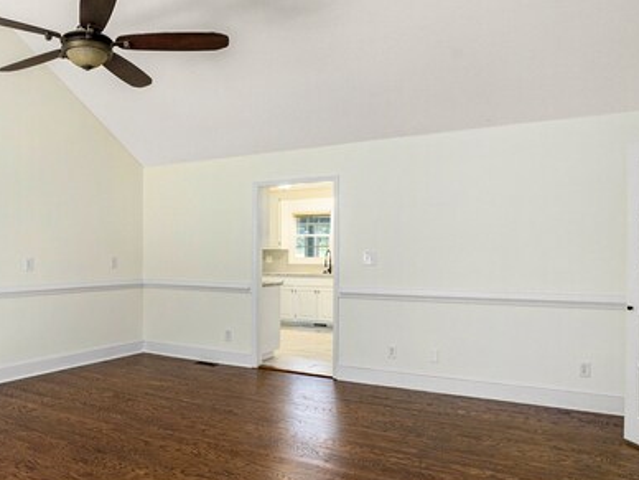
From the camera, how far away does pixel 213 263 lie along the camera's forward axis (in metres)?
5.80

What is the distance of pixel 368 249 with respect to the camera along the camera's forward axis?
198 inches

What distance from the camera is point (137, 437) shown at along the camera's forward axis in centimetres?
329

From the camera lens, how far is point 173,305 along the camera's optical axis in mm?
6021

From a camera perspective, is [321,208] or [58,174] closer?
[58,174]

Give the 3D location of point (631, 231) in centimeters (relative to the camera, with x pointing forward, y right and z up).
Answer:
(362, 197, 5)

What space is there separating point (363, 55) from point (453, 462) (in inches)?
115

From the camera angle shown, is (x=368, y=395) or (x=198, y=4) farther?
(x=368, y=395)

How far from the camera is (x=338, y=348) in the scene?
5.11 metres

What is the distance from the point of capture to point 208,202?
19.1ft

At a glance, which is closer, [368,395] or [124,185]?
[368,395]

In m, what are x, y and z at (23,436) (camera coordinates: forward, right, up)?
(3.22, -1.97, -1.31)

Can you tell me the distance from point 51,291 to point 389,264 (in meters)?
3.36

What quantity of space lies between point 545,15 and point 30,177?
4495mm

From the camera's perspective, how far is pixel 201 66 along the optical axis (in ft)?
14.7

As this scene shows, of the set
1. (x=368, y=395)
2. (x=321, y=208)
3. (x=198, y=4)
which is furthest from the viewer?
(x=321, y=208)

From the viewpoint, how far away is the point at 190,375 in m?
5.08

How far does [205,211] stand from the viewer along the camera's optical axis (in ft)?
19.2

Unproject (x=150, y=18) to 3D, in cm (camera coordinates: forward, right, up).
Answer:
(399, -135, 175)

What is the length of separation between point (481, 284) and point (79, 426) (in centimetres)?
337

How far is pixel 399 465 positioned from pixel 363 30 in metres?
2.93

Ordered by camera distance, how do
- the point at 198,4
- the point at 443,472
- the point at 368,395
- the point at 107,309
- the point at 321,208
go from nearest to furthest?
the point at 443,472 → the point at 198,4 → the point at 368,395 → the point at 107,309 → the point at 321,208

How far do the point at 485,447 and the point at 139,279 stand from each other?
4303mm
